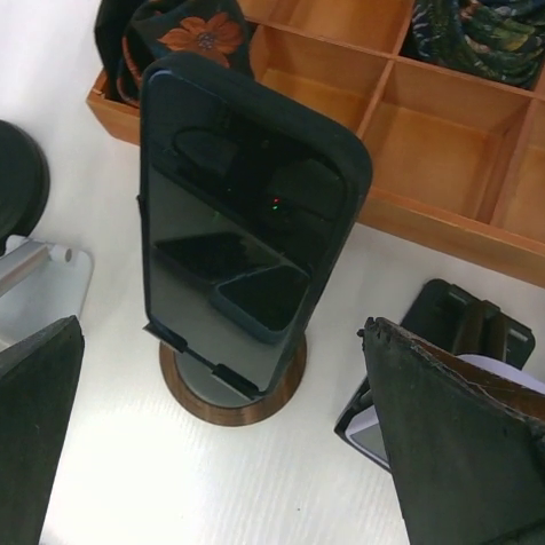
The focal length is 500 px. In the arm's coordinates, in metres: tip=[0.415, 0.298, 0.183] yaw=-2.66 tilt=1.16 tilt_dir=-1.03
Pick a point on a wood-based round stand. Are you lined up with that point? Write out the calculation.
Wood-based round stand: at (223, 416)
Where the gripper would land if it went straight down: (244, 352)
Error right in the image ≈ -0.025 m
Error up in the image ≈ -0.028 m
Image right, in the arm's axes = (cos(yaw), sin(yaw)) = (cos(-2.66), sin(-2.66)) = (-0.886, -0.463)
Image up, in the arm's axes = (-sin(yaw), cos(yaw)) = (0.463, -0.886)
Move = error right * image right + error up * image up = -0.025 * (-0.886, -0.463) + (-0.028) * (0.463, -0.886) = (0.009, 0.036) m
New position = tip + move = (0.415, 0.298) + (0.009, 0.036) = (0.424, 0.334) m
Distance to move = sqrt(0.009^2 + 0.036^2) = 0.037 m
Lined up (within 0.02 m)? 0.037 >= 0.02, so no
